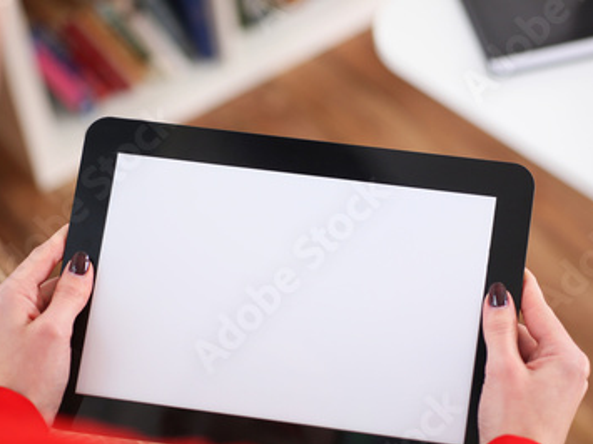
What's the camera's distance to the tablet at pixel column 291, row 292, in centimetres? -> 80.3 cm
